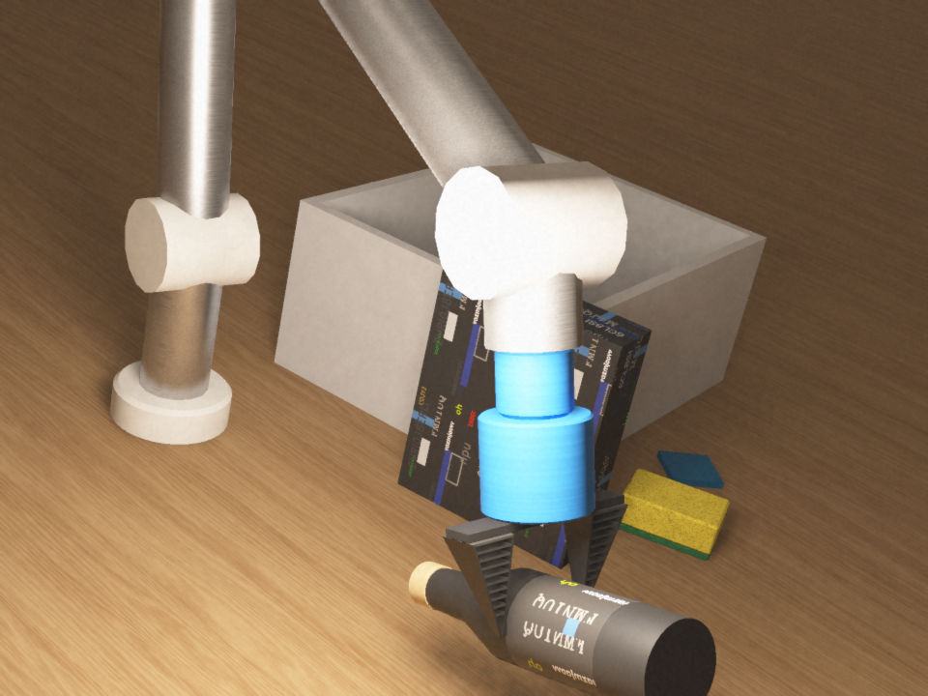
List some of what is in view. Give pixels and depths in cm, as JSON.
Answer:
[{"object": "bottle", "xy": [580, 634], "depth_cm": 83.7}, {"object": "sponge", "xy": [673, 514], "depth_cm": 124.1}]

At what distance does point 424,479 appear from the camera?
48.84 inches

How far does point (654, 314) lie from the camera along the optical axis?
1355 mm

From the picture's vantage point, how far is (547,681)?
41.44 inches

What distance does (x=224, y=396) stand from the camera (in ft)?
4.146

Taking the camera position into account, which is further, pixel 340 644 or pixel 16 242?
pixel 16 242

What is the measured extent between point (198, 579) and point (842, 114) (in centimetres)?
210.1

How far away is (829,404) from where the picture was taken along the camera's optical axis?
159.3cm

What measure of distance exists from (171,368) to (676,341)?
498 millimetres

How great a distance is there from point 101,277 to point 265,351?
210 millimetres

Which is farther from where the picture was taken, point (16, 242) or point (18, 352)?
point (16, 242)

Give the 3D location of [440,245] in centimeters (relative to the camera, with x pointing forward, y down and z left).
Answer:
(87.1, -6.2, 1.4)

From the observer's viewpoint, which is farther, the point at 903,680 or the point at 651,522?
the point at 651,522

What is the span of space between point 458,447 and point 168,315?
264mm

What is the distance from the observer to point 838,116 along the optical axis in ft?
9.284

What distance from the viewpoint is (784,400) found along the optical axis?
5.176 feet

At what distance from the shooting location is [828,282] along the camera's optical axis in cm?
195.0

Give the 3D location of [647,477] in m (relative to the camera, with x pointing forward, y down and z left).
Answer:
(1.286, 0.114, -0.162)
